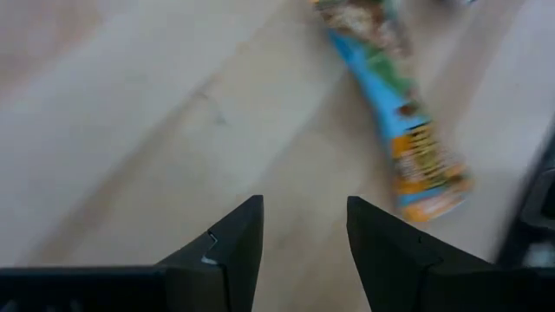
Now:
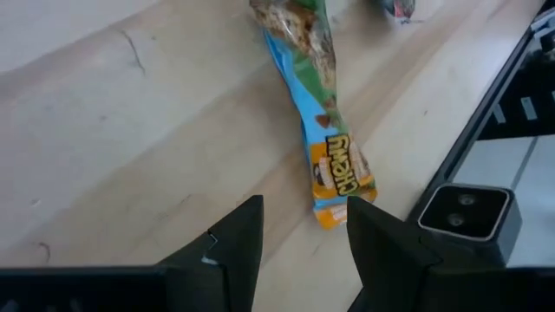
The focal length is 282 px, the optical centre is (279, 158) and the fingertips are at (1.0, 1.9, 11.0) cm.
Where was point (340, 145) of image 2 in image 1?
[422, 135]
